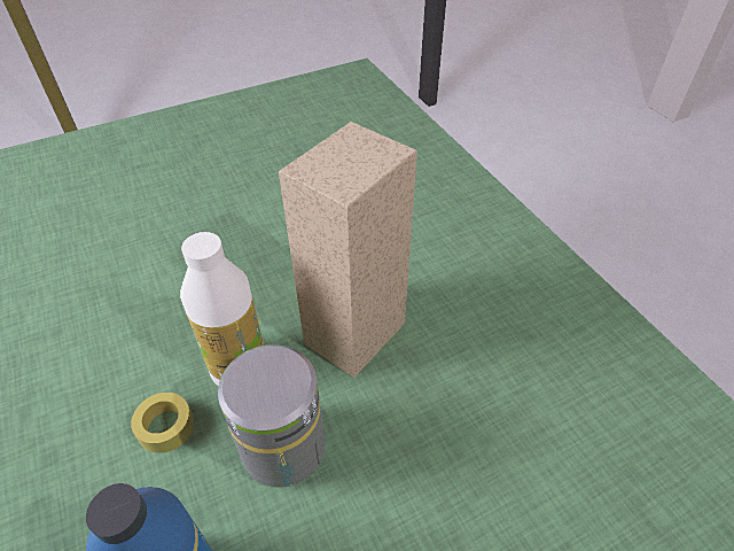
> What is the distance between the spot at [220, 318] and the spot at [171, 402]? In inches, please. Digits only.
4.4
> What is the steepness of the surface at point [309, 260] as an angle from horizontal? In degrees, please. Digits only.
90
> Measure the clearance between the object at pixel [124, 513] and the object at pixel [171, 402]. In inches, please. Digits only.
3.0
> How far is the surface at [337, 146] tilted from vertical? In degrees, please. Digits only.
90
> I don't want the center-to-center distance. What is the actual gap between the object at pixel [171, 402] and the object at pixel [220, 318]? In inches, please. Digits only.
1.3
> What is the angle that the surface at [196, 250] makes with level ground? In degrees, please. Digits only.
0
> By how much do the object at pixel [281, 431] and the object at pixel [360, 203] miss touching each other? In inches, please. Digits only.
2.3
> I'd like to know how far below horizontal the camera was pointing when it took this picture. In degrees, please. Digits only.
48
